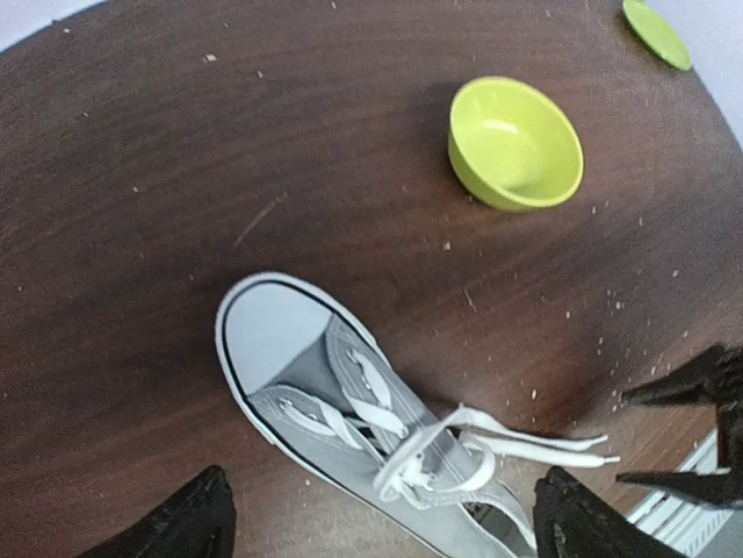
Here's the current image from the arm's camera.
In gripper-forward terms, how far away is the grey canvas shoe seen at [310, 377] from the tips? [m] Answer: 0.107 metres
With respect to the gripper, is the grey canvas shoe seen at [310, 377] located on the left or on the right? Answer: left
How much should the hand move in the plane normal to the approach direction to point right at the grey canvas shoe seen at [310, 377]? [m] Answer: left: 0.041 metres, then down: 0.042 metres
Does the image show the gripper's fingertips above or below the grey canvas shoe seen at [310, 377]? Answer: below
